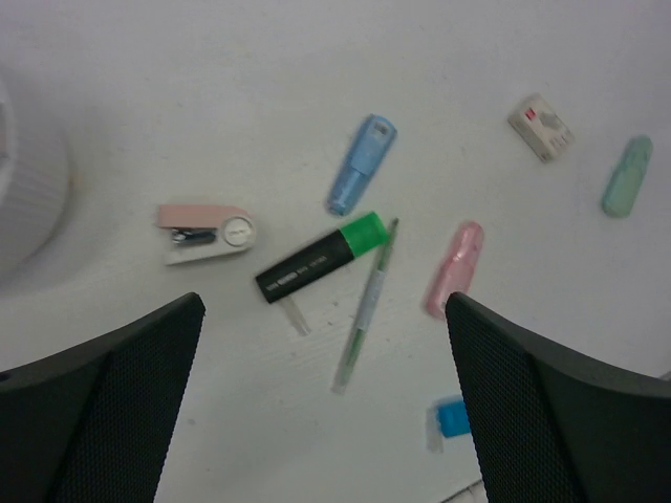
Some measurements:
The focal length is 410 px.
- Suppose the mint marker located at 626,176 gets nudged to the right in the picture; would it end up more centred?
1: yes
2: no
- 2: no
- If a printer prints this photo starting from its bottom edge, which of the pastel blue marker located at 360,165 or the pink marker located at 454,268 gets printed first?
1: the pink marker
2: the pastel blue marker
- 1: the pink marker
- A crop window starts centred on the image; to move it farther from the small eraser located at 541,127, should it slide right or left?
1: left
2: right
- 1: left
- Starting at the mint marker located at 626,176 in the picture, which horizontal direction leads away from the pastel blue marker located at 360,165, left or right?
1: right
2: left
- 1: right
